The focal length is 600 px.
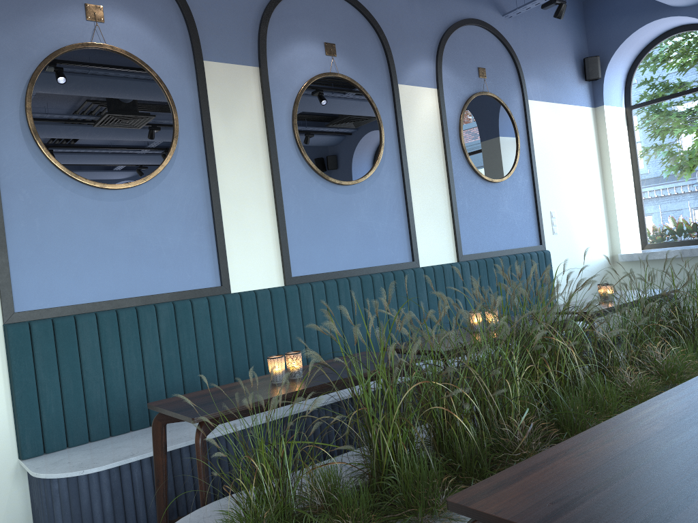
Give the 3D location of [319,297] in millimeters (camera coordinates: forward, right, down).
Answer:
(4268, -209, 257)

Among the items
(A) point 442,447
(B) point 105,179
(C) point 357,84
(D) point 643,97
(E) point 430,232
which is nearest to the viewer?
(A) point 442,447

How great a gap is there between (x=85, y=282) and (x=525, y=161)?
14.1 feet

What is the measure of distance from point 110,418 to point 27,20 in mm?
2235

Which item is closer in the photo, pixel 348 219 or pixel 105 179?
pixel 105 179

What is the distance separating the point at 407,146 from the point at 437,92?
662mm

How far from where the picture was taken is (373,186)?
4.76 m

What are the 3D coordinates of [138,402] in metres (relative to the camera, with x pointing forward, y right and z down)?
(3.45, -1.20, 0.80)

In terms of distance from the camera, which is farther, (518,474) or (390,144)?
(390,144)

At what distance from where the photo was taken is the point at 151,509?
2.97 metres

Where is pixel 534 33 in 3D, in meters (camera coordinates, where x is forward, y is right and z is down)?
(6.26, 1.92, -2.37)

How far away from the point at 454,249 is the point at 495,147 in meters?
1.17

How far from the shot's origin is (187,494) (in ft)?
10.1

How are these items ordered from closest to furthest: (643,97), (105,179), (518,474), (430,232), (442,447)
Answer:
(518,474), (442,447), (105,179), (430,232), (643,97)

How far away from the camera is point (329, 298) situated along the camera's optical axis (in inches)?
170

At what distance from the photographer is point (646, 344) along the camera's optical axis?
3049mm

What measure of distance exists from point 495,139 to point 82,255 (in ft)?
12.7

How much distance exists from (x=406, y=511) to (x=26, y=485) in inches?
91.1

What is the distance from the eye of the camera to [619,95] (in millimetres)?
7011

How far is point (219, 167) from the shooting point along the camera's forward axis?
3.95 metres

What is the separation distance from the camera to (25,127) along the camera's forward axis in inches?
129

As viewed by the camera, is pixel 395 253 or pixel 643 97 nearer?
pixel 395 253

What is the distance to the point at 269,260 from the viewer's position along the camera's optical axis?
4.14 metres
